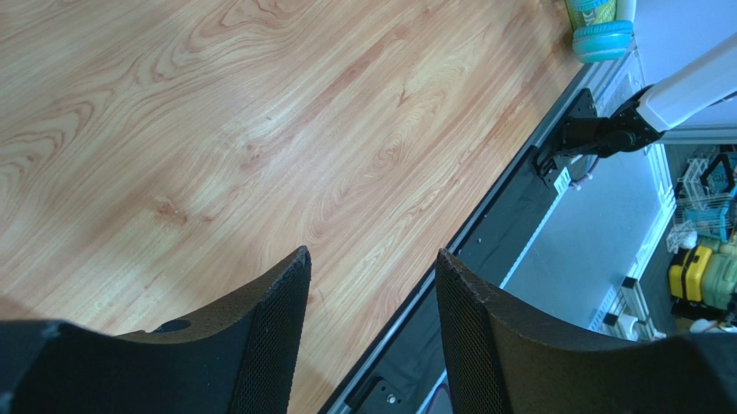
The estimated depth of the point at <388, 354> from the camera is 49.6 centimeters.
From the point at <596, 121> to the point at <460, 246> it is 30.0 centimeters.
Comparing the point at <596, 121> with the point at <90, 74>, the object at greater depth is the point at <596, 121>.
In the real scene, the point at <28, 192> and the point at <90, 74> are separated by 9.8 centimeters, point to point.
Seen from the camera, the point at <578, 102> lies further off than the point at <249, 184> by about 30.0 centimeters.
The vector from the point at <249, 184> to the point at <578, 102> has a length of 59.5 centimeters.
The camera is separated from the point at <28, 192> by 27.2 centimeters.
